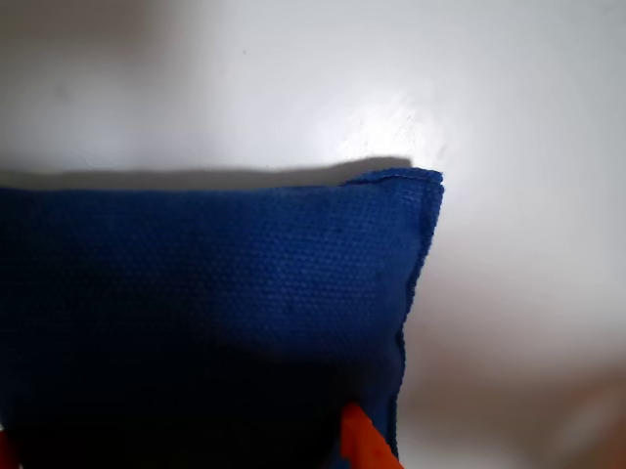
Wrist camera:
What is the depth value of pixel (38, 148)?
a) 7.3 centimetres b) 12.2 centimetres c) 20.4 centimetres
a) 7.3 centimetres
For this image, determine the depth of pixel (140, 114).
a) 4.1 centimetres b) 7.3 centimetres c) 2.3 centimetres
b) 7.3 centimetres
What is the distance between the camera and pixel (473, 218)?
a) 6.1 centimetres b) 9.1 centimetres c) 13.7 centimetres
b) 9.1 centimetres
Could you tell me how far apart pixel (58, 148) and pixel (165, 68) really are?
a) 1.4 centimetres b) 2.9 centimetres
b) 2.9 centimetres
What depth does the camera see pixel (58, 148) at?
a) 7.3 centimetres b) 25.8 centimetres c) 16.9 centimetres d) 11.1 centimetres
a) 7.3 centimetres
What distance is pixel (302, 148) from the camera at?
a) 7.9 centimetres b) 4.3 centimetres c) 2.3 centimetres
a) 7.9 centimetres
